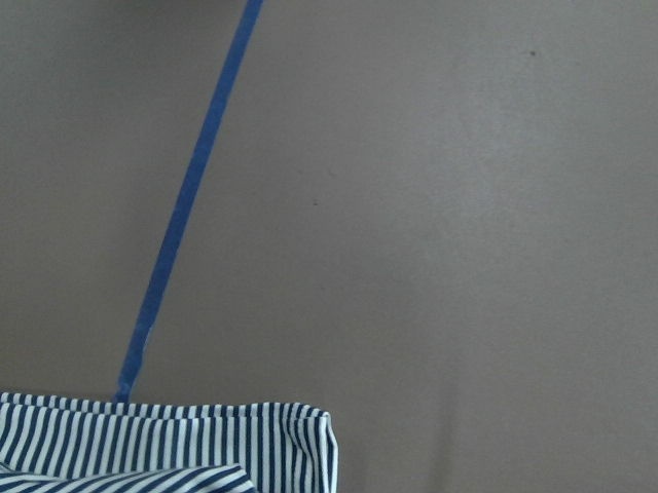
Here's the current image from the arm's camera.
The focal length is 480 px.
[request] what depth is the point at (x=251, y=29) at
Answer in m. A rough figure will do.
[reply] 0.32 m
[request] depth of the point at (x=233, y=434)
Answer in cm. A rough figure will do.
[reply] 26 cm
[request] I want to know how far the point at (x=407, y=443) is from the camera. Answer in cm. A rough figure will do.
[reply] 27 cm
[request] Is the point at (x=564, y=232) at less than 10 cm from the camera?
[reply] no
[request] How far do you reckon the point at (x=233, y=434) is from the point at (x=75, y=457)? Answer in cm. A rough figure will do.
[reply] 9 cm
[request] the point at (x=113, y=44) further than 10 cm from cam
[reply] yes
